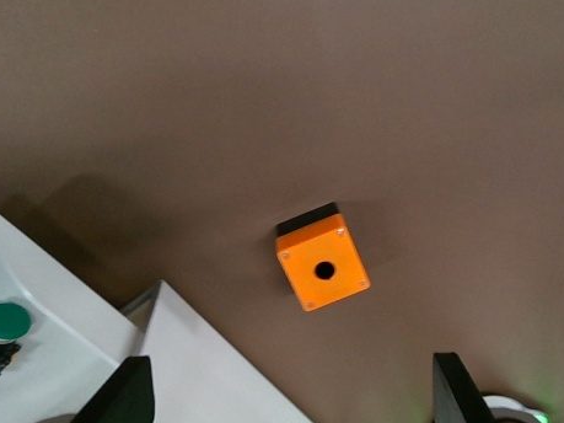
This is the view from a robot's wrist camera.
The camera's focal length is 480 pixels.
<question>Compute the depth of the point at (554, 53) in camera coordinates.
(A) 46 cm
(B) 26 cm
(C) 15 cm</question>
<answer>A</answer>
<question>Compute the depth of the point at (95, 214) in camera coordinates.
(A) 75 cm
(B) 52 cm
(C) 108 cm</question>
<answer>B</answer>
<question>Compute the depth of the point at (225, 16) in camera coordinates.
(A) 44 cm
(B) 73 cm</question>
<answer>A</answer>
